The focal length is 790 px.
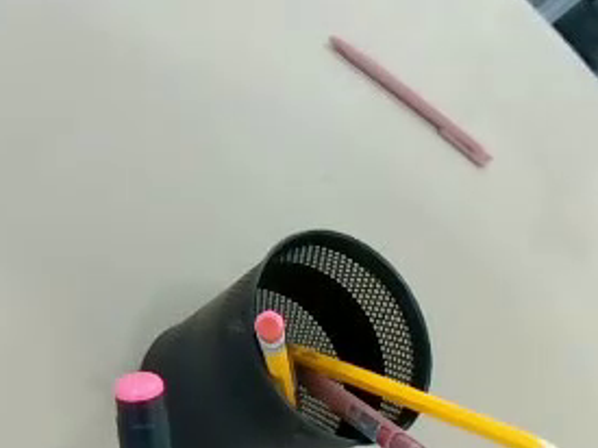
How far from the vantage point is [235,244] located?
0.40 metres

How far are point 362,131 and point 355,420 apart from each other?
259 mm

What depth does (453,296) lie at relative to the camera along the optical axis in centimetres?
48.0

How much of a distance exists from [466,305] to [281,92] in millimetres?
171

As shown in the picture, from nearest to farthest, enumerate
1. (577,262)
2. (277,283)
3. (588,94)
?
(277,283) → (577,262) → (588,94)

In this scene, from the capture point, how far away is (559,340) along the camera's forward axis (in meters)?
0.53

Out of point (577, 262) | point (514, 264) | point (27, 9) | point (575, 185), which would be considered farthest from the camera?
point (575, 185)

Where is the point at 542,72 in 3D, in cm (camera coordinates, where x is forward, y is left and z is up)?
(67.6, -21.9, 13.6)

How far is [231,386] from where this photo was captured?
28.0 cm

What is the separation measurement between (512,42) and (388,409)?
0.46 m

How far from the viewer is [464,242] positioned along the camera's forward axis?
0.51 m

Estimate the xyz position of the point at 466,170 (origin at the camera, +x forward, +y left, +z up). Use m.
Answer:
(0.543, -0.117, 0.038)

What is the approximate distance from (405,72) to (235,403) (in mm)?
336

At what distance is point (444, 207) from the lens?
0.51 meters

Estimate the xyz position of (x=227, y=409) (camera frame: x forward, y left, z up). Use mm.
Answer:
(287, 26, -69)

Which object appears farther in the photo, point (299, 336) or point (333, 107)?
point (333, 107)

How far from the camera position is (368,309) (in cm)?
32.2

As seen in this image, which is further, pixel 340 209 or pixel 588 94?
pixel 588 94

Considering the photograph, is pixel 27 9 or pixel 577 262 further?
pixel 577 262

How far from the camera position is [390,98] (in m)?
0.53

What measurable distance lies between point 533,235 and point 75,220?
341 mm

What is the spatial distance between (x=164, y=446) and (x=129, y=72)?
0.31 metres

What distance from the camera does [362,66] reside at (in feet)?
1.72
